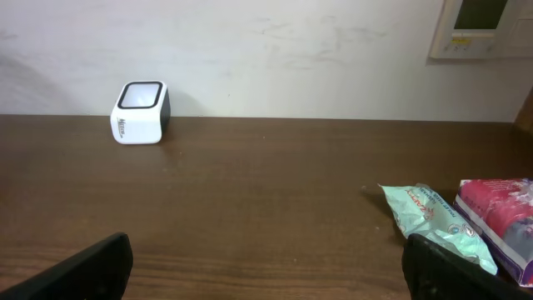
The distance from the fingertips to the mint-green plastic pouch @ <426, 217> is 27 centimeters.
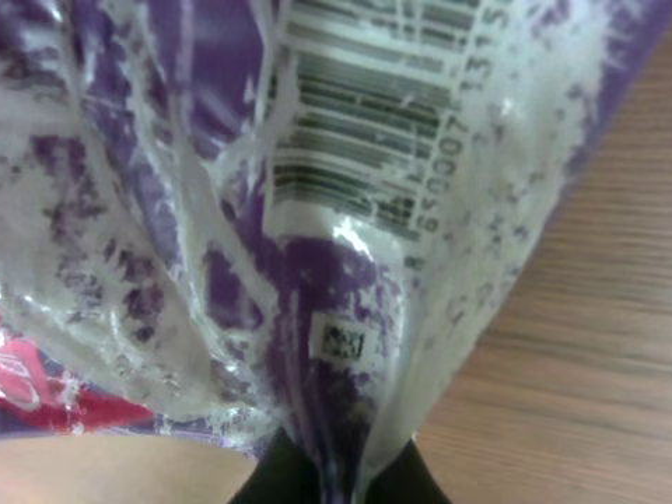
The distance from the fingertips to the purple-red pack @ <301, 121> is 6 centimeters.
